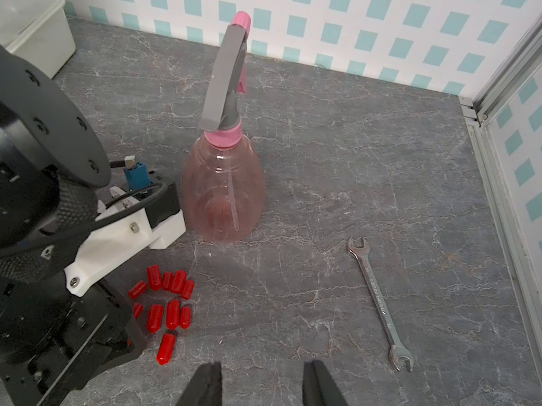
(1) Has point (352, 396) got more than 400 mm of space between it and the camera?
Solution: No.
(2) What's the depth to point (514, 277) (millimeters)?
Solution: 378 mm.
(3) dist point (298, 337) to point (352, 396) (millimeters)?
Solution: 67 mm.
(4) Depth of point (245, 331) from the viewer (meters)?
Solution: 0.292 m.
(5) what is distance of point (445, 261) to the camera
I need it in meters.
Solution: 0.368 m.
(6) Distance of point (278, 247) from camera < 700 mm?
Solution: Yes.
